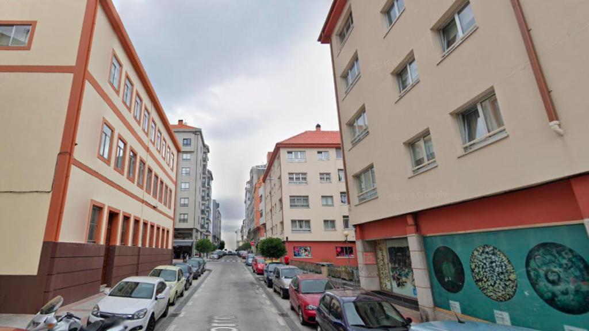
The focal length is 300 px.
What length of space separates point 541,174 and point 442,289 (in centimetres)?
502

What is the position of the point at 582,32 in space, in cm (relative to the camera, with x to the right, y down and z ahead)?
(548, -253, 564)

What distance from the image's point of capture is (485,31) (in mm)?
7770

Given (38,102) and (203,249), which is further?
(203,249)

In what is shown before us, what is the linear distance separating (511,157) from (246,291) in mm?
16768

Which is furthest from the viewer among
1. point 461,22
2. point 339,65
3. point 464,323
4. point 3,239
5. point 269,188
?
point 269,188

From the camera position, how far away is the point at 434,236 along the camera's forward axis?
394 inches

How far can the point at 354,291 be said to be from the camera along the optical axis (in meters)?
8.71

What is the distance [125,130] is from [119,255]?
24.8ft

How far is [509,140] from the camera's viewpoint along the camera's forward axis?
7.06 metres

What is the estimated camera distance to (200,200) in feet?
208

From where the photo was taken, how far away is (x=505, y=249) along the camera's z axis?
7.32 meters

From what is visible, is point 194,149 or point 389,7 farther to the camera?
point 194,149

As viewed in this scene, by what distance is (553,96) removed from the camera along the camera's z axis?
6059 millimetres

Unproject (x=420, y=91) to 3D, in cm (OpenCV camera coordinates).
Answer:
(443, -259, 1040)

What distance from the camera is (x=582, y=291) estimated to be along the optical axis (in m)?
5.70

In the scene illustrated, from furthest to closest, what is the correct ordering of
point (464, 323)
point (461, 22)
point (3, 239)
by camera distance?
point (3, 239) → point (461, 22) → point (464, 323)

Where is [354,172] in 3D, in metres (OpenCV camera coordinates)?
(3.21, 0.38, 15.85)

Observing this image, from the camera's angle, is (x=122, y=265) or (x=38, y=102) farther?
(x=122, y=265)

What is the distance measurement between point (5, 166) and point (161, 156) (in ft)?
55.8

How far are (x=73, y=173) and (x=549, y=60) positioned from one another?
15792 millimetres

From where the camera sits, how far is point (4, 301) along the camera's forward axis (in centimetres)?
1023

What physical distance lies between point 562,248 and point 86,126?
16740 mm
